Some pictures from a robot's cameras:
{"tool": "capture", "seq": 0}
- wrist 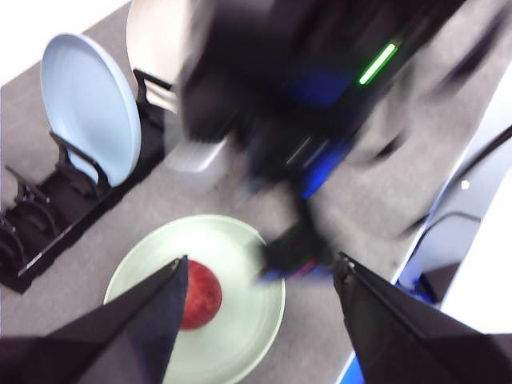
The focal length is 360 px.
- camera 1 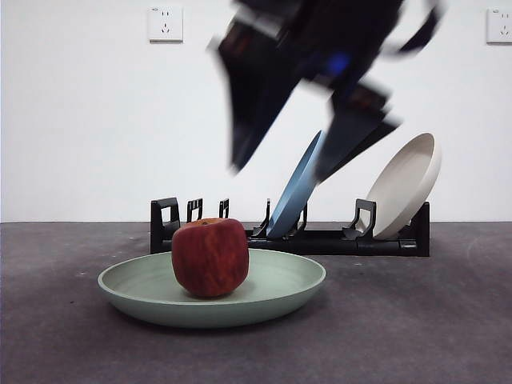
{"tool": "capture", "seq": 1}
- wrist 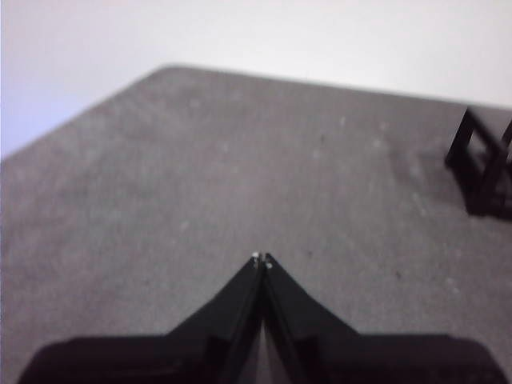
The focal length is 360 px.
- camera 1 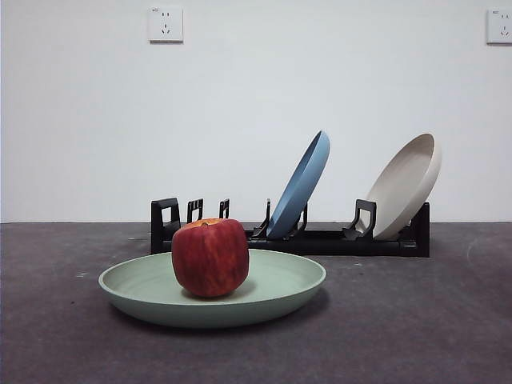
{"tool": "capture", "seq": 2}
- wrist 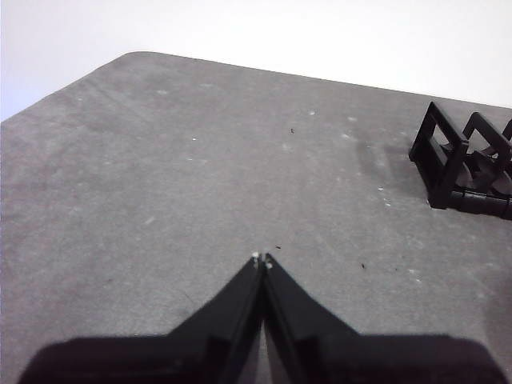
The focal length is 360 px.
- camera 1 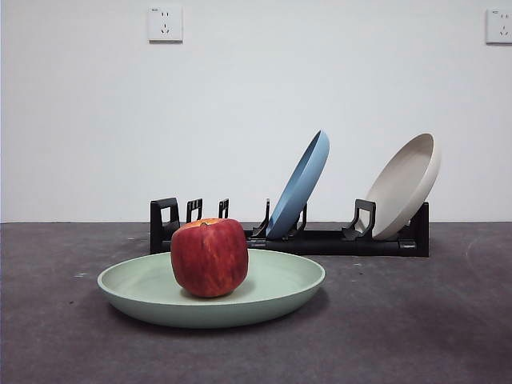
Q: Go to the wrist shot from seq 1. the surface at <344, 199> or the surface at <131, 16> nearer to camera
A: the surface at <344, 199>
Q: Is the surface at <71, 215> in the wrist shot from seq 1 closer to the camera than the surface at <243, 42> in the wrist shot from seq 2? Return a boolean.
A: true
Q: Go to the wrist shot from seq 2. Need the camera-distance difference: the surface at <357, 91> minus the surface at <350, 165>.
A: 240 mm
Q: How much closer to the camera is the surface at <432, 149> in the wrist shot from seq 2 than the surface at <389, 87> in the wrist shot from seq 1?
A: 304 mm
